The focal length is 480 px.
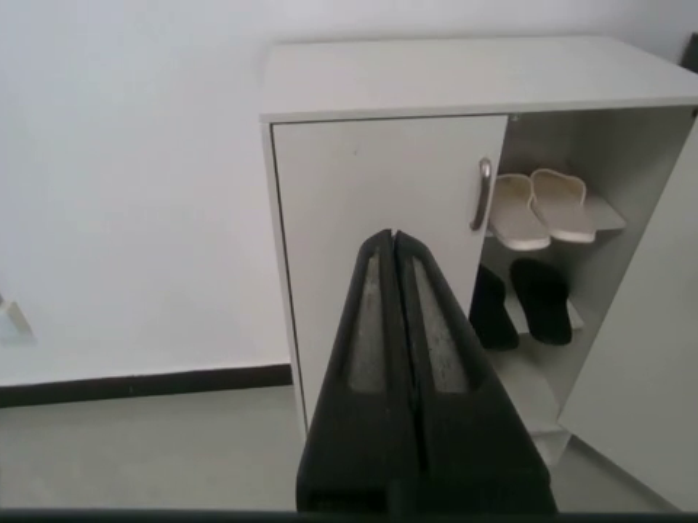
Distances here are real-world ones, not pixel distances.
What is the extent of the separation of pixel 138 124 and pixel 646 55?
0.683 metres

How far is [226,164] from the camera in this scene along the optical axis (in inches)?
29.04

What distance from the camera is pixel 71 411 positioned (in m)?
1.006

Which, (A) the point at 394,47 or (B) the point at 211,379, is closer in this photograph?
(A) the point at 394,47

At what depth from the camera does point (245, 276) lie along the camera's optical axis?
0.871 m

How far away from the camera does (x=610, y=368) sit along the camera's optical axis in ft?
2.318

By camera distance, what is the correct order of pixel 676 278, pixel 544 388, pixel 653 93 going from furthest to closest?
pixel 544 388 > pixel 676 278 > pixel 653 93

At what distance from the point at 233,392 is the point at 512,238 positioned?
0.714 metres

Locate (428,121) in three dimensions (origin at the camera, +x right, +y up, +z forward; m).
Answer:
(0.075, 0.132, 0.446)

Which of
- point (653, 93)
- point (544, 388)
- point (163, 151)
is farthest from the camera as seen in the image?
point (544, 388)

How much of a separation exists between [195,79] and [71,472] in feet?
2.577

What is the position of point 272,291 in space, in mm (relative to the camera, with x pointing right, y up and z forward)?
(-143, -56, 893)

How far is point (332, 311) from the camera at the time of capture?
1.890ft

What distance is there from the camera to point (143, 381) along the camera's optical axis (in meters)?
0.999

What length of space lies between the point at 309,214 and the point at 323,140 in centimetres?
8.0

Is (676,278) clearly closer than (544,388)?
Yes

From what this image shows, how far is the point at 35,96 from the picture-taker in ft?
2.139

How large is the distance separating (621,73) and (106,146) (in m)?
0.684

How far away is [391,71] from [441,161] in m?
0.122

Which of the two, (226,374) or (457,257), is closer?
(457,257)

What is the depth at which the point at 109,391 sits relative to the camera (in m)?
1.006

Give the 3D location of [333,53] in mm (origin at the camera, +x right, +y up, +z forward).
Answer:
(-19, 259, 590)

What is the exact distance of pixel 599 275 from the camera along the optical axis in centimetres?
71.0
